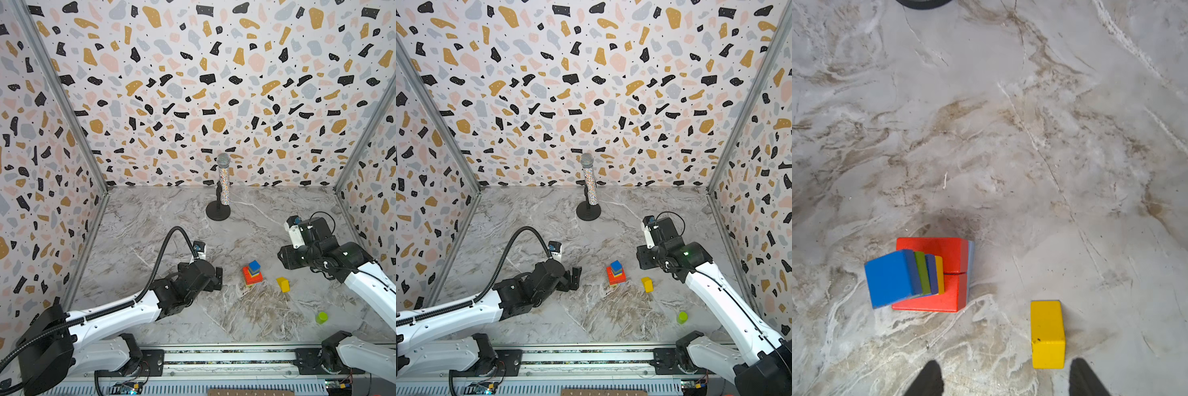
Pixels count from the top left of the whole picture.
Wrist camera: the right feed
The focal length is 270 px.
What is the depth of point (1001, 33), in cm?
31.2
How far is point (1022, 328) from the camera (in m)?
0.27
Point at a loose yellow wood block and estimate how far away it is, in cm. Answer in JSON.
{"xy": [1047, 333], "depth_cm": 23.9}
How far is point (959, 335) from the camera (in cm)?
27.1
